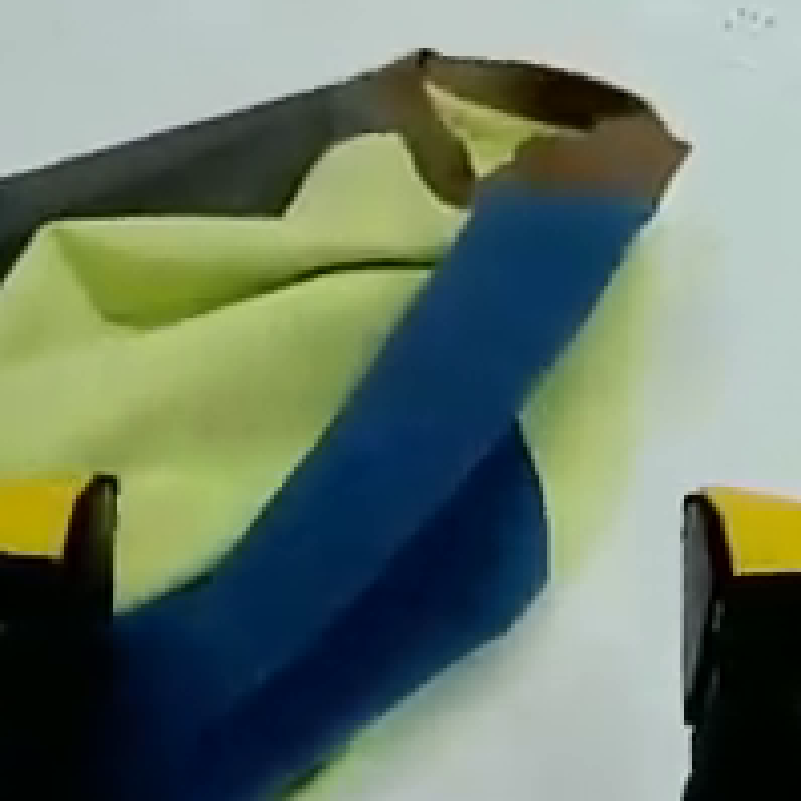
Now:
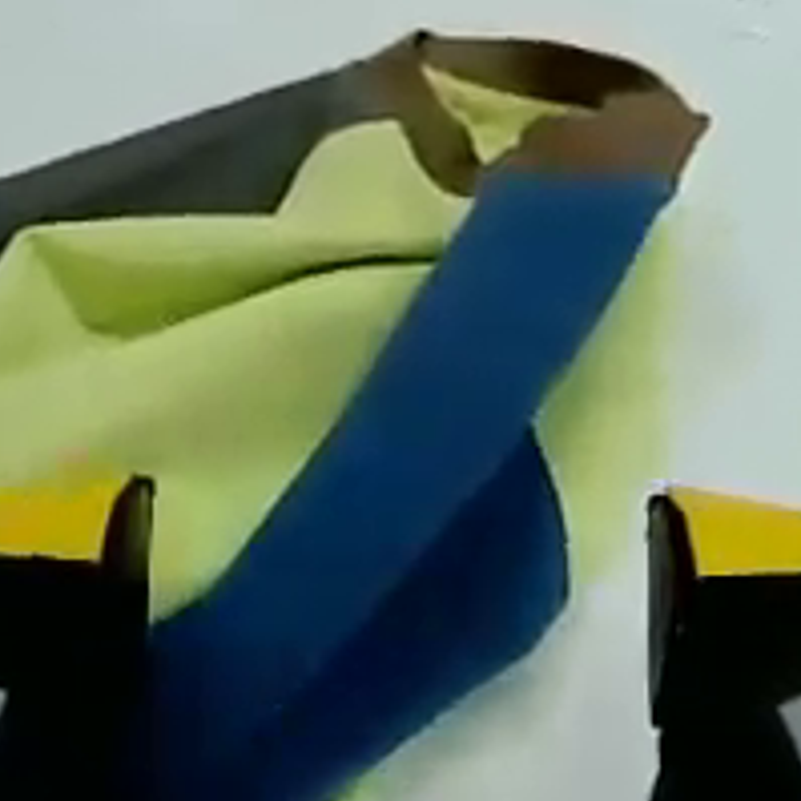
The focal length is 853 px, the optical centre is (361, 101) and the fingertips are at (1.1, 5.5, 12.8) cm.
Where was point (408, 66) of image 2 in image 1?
[411, 82]
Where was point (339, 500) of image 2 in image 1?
[337, 487]
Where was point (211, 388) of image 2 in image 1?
[222, 379]
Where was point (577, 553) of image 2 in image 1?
[557, 537]
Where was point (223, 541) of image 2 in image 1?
[232, 521]
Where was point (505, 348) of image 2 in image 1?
[494, 351]
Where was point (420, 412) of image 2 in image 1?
[413, 409]
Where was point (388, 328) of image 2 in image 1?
[386, 330]
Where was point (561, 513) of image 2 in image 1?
[544, 501]
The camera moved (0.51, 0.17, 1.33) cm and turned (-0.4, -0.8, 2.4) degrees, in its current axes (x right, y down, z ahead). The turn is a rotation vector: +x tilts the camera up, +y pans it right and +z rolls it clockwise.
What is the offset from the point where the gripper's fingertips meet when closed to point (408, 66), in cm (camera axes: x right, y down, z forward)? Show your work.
Match in image 1: (411, 82)
Lens distortion: small
Corrected for the turn = (411, 82) rotated by (0.4, 0.8, -2.4) degrees = (422, 74)
Disparity in x = 422 - 408 = 14 px
Pixels from centre = 422 - 361 = 61 px
Depth = (focal length * move right - pixels from centre * move ahead) / disparity = (853 * 0.51 - 61 * 1.33) / 14 = (435.03 - 81.13) / 14 = 353.9 / 14 = 25.3 cm
Right of the camera = (x - centre x) * depth / focal length = (408 - 361) * 25.3 / 853 = 1.4 cm
Down from the camera = (y - centre y) * depth / focal length = (66 - 101) * 25.3 / 853 = -1.0 cm
From the fingertips = (right, down, depth) - fingertips = (1.4, -1.0, 25.3) - (1.1, 5.5, 12.8) = (0.3, -6.5, 12.5) cm
Would the fingertips close on that exact spot? no
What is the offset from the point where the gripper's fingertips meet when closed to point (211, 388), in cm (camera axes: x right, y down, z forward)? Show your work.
Match in image 1: (222, 379)
Lens distortion: large, but it has little effect on this depth
Corrected for the turn = (222, 379) rotated by (0.4, 0.8, -2.4) degrees = (246, 377)
Disparity in x = 246 - 211 = 35 px
Pixels from centre = 246 - 361 = -115 px
Depth = (focal length * move right - pixels from centre * move ahead) / disparity = (853 * 0.51 - (-115) * 1.33) / 35 = (435.03 - (-152.95)) / 35 = 587.98 / 35 = 16.8 cm
Right of the camera ≈ -3.1 cm
Down from the camera ≈ 6.0 cm
From the fingertips = (right, down, depth) - fingertips = (-3.1, 6.0, 16.8) - (1.1, 5.5, 12.8) = (-4.2, 0.5, 4.0) cm
Would the fingertips close on that exact spot? no
